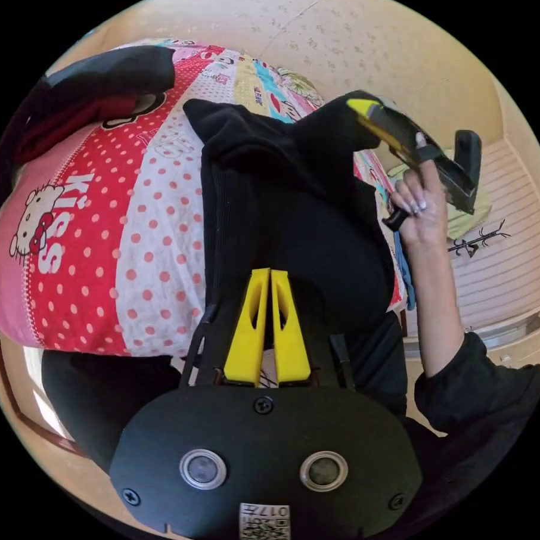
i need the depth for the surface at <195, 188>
Somewhere near 17.4 cm.
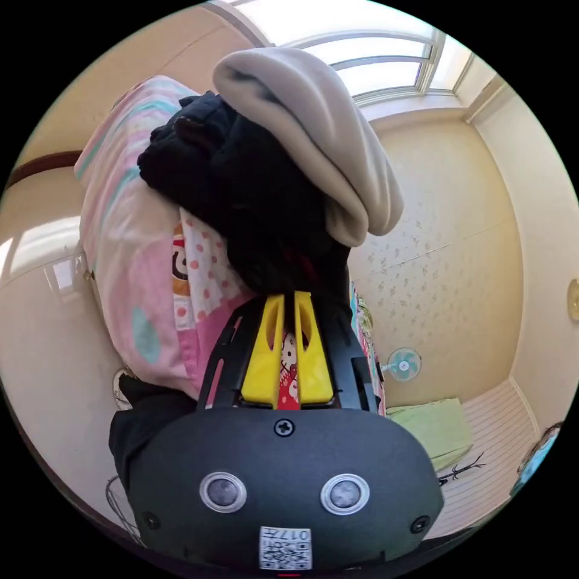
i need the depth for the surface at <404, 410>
Somewhere near 195.3 cm.
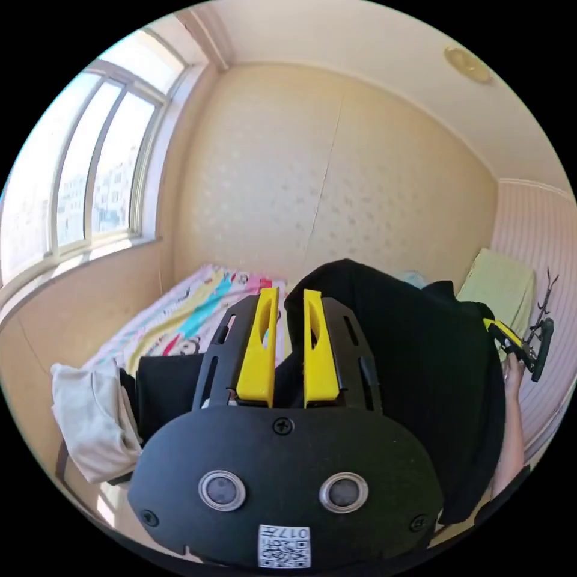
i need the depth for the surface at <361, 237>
Somewhere near 160.8 cm.
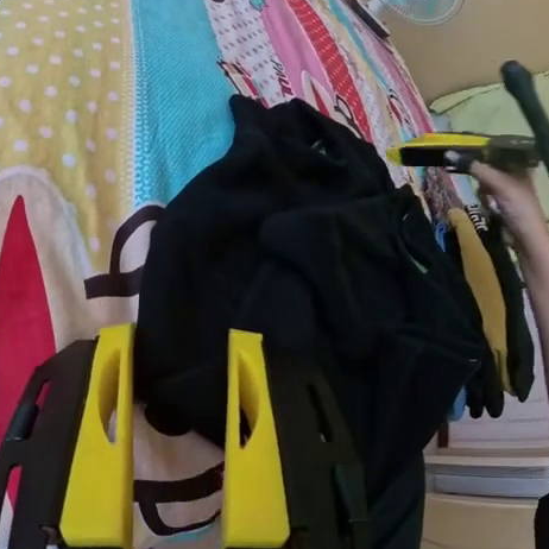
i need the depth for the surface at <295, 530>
Somewhere near 5.8 cm.
